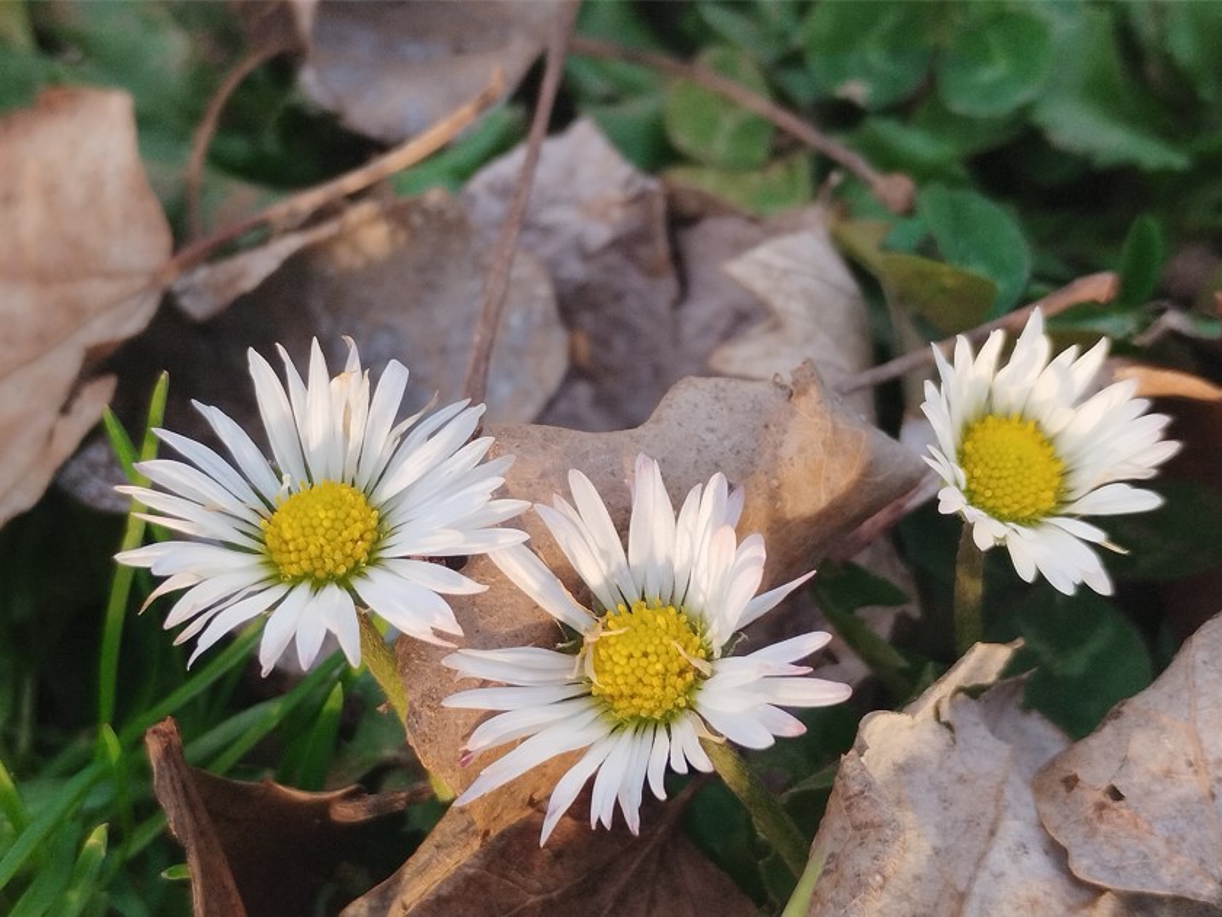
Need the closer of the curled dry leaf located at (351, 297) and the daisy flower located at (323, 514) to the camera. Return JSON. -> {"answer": "daisy flower"}
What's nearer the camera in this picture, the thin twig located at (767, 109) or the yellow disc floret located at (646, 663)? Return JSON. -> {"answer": "yellow disc floret"}
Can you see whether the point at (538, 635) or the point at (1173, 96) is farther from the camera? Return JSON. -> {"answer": "point at (1173, 96)"}
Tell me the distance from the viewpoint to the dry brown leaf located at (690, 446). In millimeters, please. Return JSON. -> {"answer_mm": 104}
